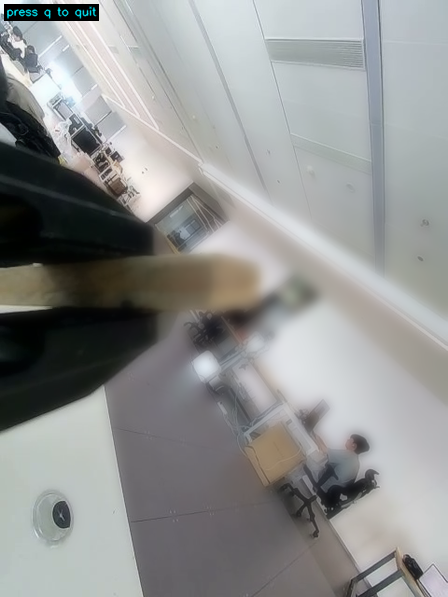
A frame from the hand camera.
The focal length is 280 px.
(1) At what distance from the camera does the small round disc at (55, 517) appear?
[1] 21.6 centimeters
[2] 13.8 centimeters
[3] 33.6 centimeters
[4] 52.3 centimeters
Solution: 3
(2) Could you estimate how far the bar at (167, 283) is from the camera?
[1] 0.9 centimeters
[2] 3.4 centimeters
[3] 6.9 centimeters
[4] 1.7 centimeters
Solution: 3
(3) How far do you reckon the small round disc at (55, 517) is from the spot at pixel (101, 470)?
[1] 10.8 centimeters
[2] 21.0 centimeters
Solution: 1
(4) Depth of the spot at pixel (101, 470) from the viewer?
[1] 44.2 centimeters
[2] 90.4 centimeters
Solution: 1
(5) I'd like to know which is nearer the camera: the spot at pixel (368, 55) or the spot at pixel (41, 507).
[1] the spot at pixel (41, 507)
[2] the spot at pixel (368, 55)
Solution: 1
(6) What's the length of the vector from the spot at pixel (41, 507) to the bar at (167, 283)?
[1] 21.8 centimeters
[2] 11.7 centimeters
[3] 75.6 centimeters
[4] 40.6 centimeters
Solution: 4
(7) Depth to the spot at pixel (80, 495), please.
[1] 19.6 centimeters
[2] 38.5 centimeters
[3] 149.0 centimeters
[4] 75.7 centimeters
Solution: 2
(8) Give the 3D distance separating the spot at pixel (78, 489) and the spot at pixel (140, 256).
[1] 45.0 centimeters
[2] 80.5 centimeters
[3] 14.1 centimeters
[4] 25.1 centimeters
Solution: 1
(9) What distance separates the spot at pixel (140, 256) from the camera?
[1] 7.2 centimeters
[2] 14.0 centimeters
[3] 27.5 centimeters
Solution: 1
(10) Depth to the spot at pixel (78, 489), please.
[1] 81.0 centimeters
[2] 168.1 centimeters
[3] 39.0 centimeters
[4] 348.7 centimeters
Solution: 3
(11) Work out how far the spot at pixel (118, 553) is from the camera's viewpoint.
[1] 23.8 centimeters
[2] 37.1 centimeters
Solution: 2
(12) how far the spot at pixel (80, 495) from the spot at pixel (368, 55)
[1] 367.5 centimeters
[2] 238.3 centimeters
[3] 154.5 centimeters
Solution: 2
